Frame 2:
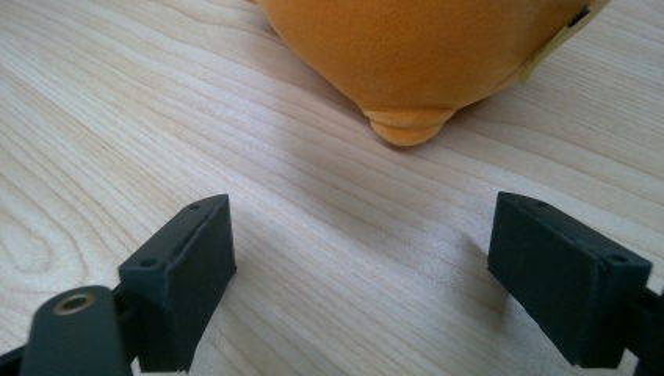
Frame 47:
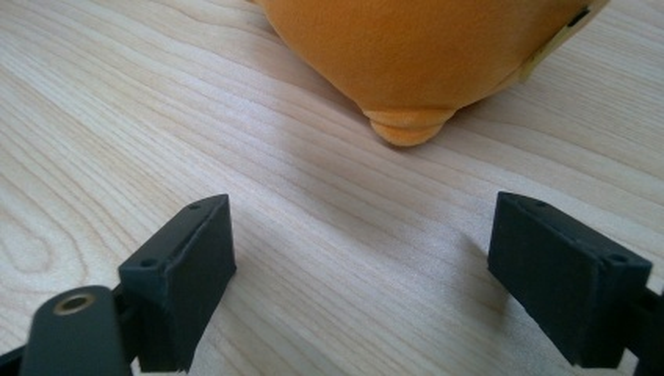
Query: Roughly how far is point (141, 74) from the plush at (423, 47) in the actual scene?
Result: approx. 4.8 inches
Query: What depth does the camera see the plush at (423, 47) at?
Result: approx. 3.5 inches
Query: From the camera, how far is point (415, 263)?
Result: approx. 4.3 inches
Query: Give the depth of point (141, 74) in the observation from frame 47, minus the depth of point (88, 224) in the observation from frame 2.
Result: 1.2 inches
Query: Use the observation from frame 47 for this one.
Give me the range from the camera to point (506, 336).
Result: approx. 3.9 inches
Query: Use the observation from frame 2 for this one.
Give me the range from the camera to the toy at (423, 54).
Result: approx. 3.5 inches
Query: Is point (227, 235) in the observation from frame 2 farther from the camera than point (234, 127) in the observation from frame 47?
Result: nope
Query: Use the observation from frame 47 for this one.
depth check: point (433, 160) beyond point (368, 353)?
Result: yep
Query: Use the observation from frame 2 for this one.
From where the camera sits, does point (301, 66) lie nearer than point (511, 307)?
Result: nope
